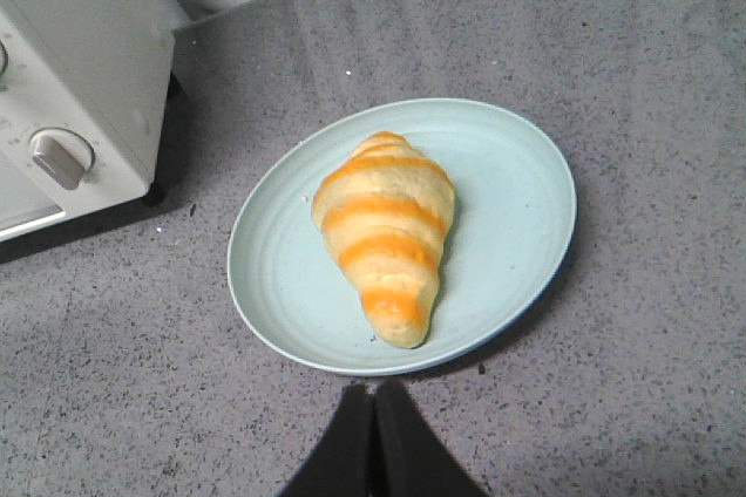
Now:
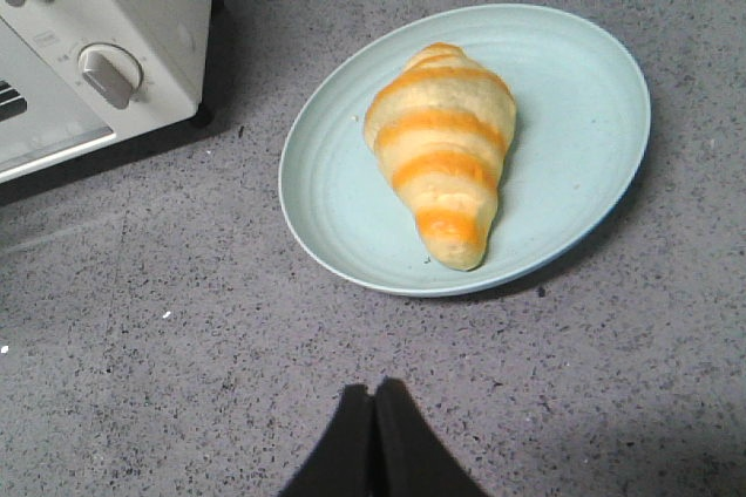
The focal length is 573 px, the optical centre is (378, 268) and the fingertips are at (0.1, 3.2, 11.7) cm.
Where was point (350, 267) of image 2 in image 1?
[296, 346]
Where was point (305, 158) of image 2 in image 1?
[255, 237]
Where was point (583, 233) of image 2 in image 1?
[519, 312]
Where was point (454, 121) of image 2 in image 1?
[395, 207]
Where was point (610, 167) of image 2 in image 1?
[542, 248]
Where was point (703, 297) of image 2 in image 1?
[631, 374]
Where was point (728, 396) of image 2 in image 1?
[658, 472]
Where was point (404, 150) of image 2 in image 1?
[349, 232]
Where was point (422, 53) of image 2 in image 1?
[368, 141]
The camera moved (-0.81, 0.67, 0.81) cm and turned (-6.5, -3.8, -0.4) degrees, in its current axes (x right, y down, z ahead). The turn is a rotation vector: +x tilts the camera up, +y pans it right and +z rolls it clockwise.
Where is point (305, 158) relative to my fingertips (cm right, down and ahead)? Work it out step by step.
Match in image 1: (255, 237)
Lens distortion: small
Without the rotation = (255, 237) rotated by (6.5, 3.8, 0.4) degrees = (293, 171)
Shift in y = 171 − 158 = 13 px
Pixels from centre = 171 − 268 = -97 px
Depth = (focal length × move down − pixels from centre × move ahead) / shift = (573 × 0.67 − (-97) × 0.81) / 13 = (383.91 − (-78.57)) / 13 = 462.48 / 13 = 35.6 cm
Right of the camera = (x − centre x) × depth / focal length = (305 − 378) × 35.6 / 573 = -4.5 cm
Down from the camera = (y − centre y) × depth / focal length = (158 − 268) × 35.6 / 573 = -6.8 cm
Offset = (right, down, depth) − fingertips = (-4.5, -6.8, 35.6) − (0.1, 3.2, 11.7) = (-4.6, -10.0, 23.9) cm
Between the fingers? no
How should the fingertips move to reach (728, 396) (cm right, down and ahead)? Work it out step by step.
Match in image 1: (658, 472)
Lens distortion: small
Without the rotation = (658, 472) rotated by (6.5, 3.8, 0.4) degrees = (695, 409)
Shift in x = 695 − 728 = -33 px
Pixels from centre = 695 − 378 = 317 px
Depth = (focal length × move right − pixels from centre × move ahead) / shift = (573 × (-0.81) − 317 × 0.81) / (-33) = (-464.13 − 256.77) / (-33) = -720.9 / (-33) = 21.8 cm
Right of the camera = (x − centre x) × depth / focal length = (728 − 378) × 21.8 / 573 = 13.3 cm
Down from the camera = (y − centre y) × depth / focal length = (396 − 268) × 21.8 / 573 = 4.9 cm
Offset = (right, down, depth) − fingertips = (13.3, 4.9, 21.8) − (0.1, 3.2, 11.7) = (13.2, 1.7, 10.1) cm
Between the fingers? no
